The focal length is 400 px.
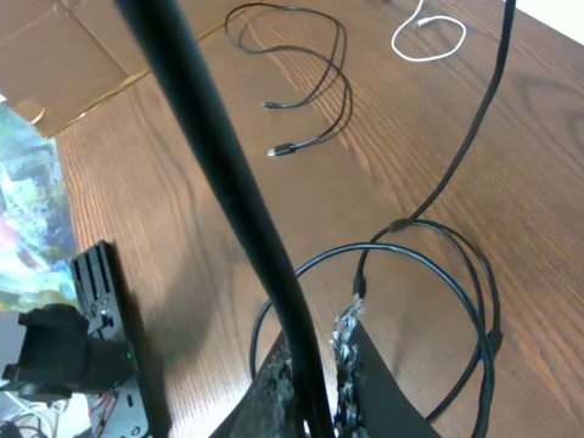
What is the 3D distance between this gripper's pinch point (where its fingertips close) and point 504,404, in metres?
0.37

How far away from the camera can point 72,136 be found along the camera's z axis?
819mm

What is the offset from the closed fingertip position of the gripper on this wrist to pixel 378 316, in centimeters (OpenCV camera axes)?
(9.4, 7.8, 35.5)

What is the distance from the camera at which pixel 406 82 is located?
0.59m

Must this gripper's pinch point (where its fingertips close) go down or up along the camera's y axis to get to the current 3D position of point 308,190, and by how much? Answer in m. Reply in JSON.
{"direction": "up", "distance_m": 0.075}

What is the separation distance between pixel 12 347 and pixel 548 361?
505 mm

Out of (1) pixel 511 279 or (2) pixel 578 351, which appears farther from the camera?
(1) pixel 511 279

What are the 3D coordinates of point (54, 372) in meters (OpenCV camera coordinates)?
(-0.228, 0.148, 0.393)

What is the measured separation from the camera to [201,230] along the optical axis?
59.6cm

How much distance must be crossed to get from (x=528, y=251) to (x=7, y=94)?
899 millimetres

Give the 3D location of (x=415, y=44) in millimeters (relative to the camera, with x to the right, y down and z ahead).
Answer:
(200, -282, 622)

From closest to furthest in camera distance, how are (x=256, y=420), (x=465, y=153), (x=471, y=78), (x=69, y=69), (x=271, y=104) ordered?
(x=256, y=420) → (x=465, y=153) → (x=471, y=78) → (x=271, y=104) → (x=69, y=69)

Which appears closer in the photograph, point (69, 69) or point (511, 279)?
point (511, 279)

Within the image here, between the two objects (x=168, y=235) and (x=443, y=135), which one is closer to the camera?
(x=443, y=135)

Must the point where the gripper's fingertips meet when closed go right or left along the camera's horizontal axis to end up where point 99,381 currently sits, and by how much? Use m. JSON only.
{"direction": "left", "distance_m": 0.221}

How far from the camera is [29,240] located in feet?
3.37

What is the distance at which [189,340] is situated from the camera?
1.709 ft

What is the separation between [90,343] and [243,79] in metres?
0.50

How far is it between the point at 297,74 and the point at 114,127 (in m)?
0.37

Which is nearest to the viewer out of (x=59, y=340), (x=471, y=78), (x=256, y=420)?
(x=256, y=420)

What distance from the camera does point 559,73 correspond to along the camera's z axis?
51.0 centimetres

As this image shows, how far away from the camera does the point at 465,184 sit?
0.49m

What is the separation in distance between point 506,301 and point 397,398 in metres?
0.41

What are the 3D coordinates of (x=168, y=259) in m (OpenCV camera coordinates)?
(-0.180, 0.060, 0.592)

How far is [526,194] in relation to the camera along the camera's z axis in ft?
1.49

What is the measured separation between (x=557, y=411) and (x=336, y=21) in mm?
673

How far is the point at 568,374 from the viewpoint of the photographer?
0.36m
